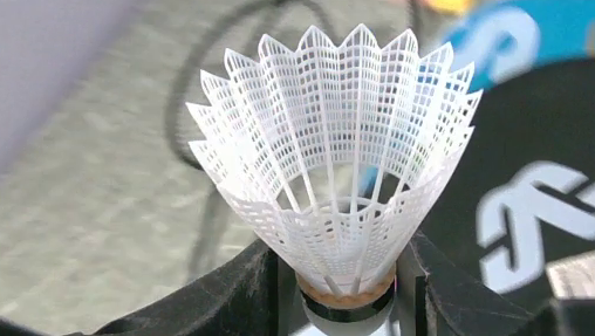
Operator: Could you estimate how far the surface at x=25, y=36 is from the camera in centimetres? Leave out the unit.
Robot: 71.6
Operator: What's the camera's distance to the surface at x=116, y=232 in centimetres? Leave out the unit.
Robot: 57.4
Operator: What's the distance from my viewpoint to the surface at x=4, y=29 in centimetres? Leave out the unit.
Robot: 69.7
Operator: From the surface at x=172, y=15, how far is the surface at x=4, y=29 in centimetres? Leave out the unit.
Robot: 20.5
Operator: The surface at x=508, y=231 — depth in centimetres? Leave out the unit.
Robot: 34.8
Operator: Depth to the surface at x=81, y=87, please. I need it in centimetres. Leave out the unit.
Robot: 74.6
